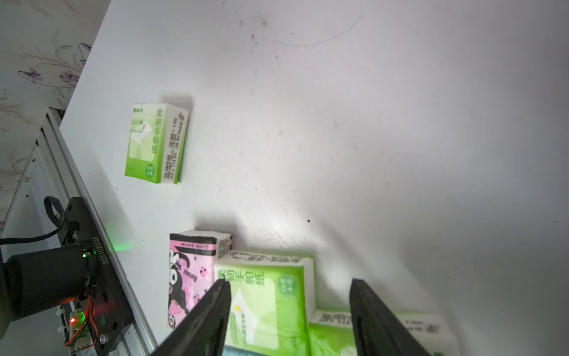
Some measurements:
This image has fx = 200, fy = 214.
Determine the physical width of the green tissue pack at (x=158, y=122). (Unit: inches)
My estimate is 2 inches.

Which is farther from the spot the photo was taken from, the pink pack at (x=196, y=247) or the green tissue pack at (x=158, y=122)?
That would be the green tissue pack.

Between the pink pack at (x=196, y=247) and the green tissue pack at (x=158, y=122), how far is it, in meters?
About 0.11 meters.

